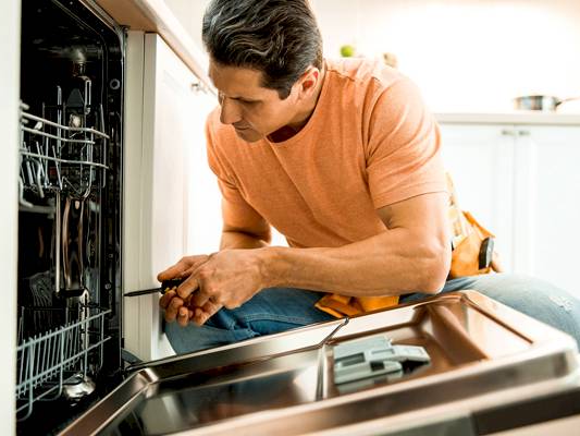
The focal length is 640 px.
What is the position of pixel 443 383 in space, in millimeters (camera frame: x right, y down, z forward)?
(134, 144, 561)

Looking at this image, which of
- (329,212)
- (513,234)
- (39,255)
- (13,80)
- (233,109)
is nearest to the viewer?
(13,80)

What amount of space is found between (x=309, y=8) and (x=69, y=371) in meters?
0.68

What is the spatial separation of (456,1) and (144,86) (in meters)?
2.38

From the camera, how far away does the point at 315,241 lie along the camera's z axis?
1325 millimetres

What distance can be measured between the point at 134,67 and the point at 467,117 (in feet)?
5.31

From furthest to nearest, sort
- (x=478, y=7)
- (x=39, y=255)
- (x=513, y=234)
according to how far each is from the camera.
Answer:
(x=478, y=7) → (x=513, y=234) → (x=39, y=255)

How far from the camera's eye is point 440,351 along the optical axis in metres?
0.73

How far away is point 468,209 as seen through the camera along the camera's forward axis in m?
2.37

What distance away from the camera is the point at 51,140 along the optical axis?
0.99 metres

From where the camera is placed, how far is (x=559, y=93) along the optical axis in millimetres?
2942

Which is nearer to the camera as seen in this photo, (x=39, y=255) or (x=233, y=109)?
(x=39, y=255)

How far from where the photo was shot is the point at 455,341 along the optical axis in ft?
2.41

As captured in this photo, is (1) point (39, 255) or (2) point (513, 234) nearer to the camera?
(1) point (39, 255)

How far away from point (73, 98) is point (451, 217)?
0.74 metres

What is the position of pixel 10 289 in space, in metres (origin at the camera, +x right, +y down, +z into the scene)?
(-0.23, 0.06, 0.52)

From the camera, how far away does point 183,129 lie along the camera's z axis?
48.1 inches

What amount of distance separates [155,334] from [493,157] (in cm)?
168

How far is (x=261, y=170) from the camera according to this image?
49.7 inches

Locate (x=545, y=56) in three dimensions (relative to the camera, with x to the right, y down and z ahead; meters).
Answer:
(1.18, -0.74, 2.96)

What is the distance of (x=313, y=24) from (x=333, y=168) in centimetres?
26

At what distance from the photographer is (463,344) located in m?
0.71

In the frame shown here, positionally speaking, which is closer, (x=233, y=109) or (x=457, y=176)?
(x=233, y=109)
